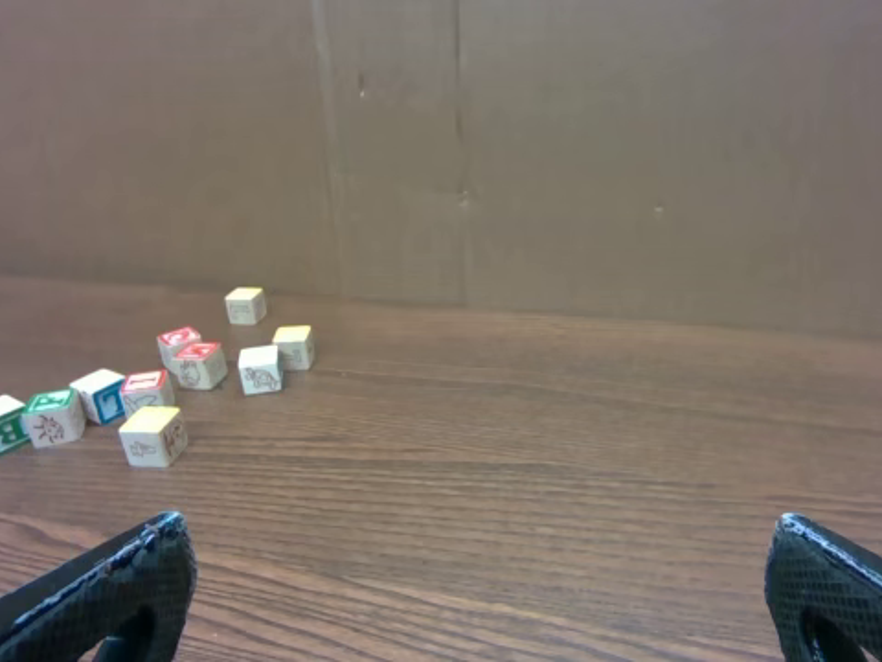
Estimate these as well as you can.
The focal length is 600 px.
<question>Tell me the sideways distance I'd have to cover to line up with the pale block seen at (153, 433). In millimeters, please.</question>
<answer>Left by 220 mm.</answer>
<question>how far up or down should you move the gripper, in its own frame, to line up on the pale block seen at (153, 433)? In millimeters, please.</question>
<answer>Down by 159 mm.</answer>
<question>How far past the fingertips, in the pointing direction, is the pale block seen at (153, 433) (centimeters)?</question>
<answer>About 26.1 cm.</answer>
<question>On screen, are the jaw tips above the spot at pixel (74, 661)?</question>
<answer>Yes.</answer>
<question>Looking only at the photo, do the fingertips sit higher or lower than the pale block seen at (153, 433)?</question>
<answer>Lower.</answer>
